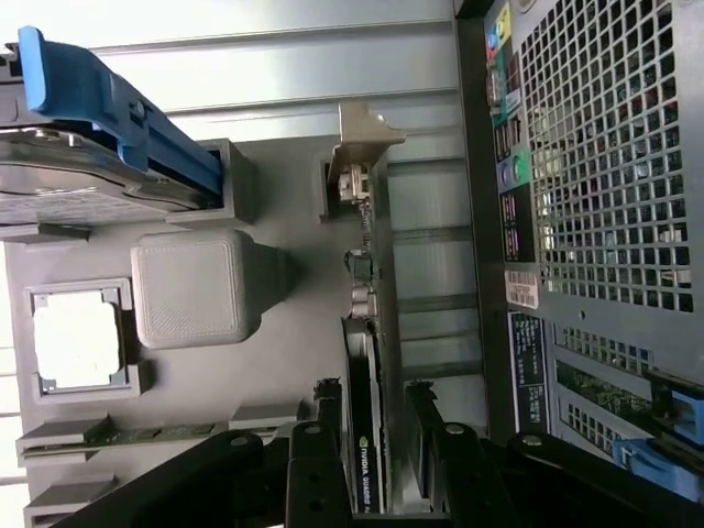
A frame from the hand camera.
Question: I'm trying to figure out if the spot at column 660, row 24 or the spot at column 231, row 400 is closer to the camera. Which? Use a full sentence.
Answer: Checking the spot at column 660, row 24 against the spot at column 231, row 400, the one with less depth is the spot at column 660, row 24.

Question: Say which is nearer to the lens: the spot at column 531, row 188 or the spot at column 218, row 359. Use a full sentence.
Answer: Measured from the camera, the closer of the spot at column 531, row 188 and the spot at column 218, row 359 is the spot at column 531, row 188.

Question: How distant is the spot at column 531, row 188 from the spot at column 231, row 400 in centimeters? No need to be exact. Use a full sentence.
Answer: The 3D distance between the spot at column 231, row 400 and the spot at column 531, row 188 comes to 20 centimetres.

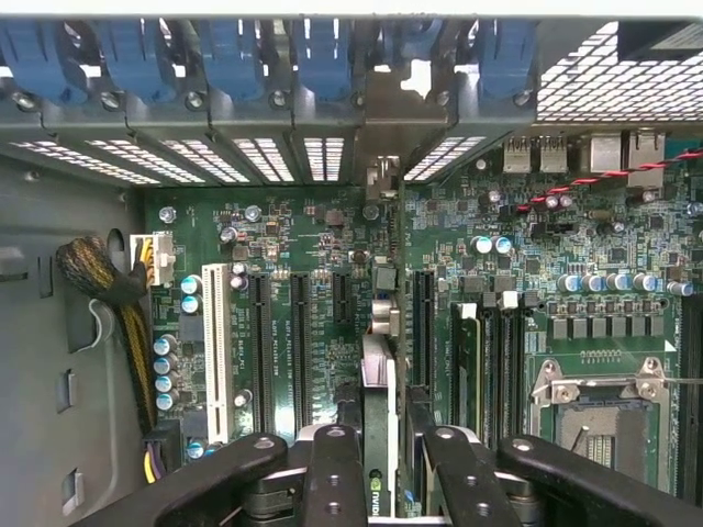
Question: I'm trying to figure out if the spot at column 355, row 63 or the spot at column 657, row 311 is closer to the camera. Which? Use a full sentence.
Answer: Checking the spot at column 355, row 63 against the spot at column 657, row 311, the one with less depth is the spot at column 355, row 63.

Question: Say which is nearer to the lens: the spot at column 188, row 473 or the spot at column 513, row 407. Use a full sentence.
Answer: Measured from the camera, the closer of the spot at column 188, row 473 and the spot at column 513, row 407 is the spot at column 188, row 473.

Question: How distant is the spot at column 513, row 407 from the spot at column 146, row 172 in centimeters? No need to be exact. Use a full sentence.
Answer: The 3D distance between the spot at column 146, row 172 and the spot at column 513, row 407 comes to 21 centimetres.

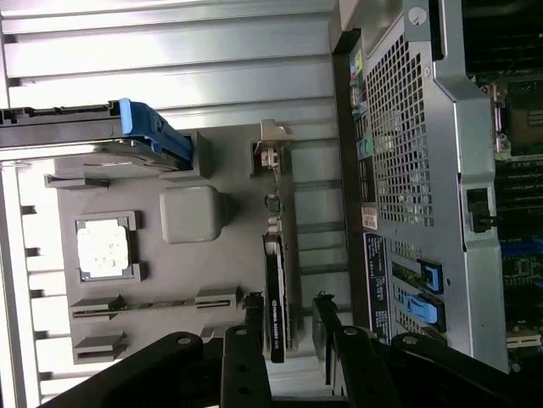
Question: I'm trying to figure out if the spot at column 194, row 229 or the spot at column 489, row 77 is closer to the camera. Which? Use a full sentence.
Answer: Checking the spot at column 194, row 229 against the spot at column 489, row 77, the one with less depth is the spot at column 194, row 229.

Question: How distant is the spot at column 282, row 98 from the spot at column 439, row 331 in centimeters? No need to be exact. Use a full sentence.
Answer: The 3D distance between the spot at column 439, row 331 and the spot at column 282, row 98 comes to 23 centimetres.

